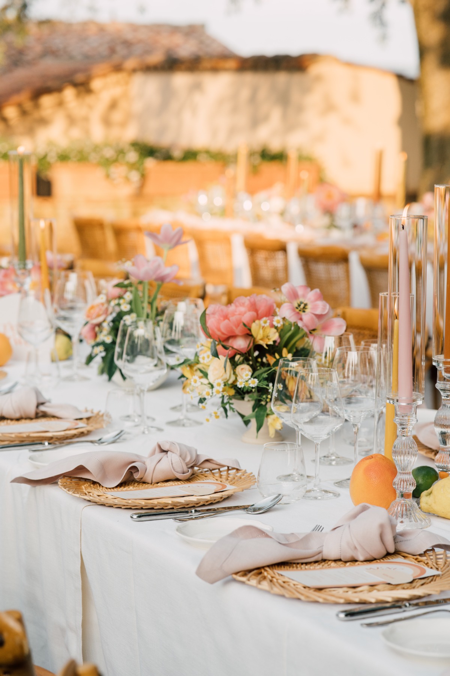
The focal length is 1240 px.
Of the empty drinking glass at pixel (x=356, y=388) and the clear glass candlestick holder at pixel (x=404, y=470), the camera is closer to the clear glass candlestick holder.
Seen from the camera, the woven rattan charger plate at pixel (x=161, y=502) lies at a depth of 2.0 m.
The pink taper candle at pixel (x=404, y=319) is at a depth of 1.9 m.
